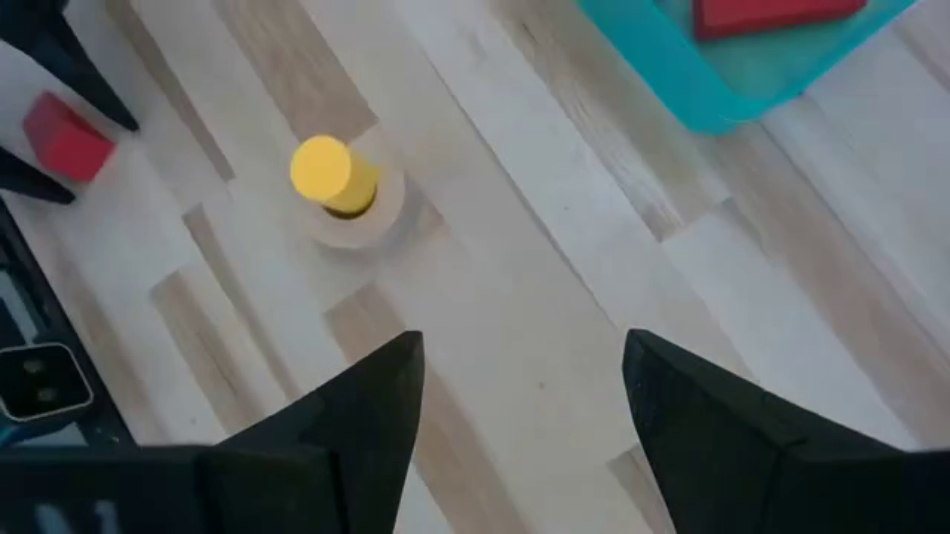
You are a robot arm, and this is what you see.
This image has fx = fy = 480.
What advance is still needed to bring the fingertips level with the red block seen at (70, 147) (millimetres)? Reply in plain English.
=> 203 mm ahead.
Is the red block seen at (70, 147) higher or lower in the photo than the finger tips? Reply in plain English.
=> The red block seen at (70, 147) is higher in the photo.
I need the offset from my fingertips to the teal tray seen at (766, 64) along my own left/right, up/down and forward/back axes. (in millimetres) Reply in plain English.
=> I'd say 136 mm right, 69 mm up and 172 mm forward.
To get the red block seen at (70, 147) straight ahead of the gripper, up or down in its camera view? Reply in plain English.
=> Move the hand up.
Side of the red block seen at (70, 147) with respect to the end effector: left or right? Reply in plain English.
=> My answer: left.
